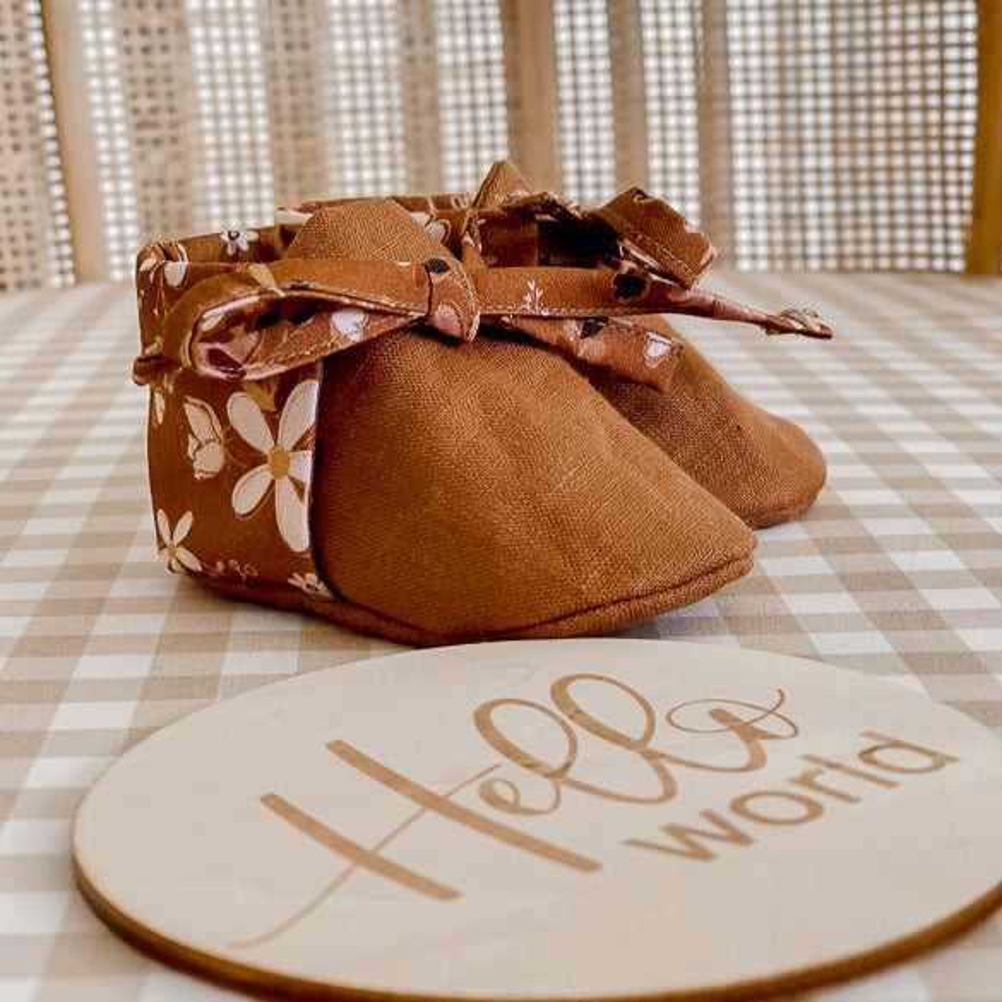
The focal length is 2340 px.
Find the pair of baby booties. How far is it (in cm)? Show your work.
Location: (458, 413)
Endpoints: (134, 372), (823, 459)
Span in the image = √((823 − 134)² + (459 − 372)²) = 694 px
Physical span ≈ 11.5 cm
Depth = focal length × physical span ÷ span in the image = 2340 × 11.5 ÷ 694 = 38.8 cm
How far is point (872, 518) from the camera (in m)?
0.452
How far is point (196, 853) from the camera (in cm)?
30.5
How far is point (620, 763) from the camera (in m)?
0.323
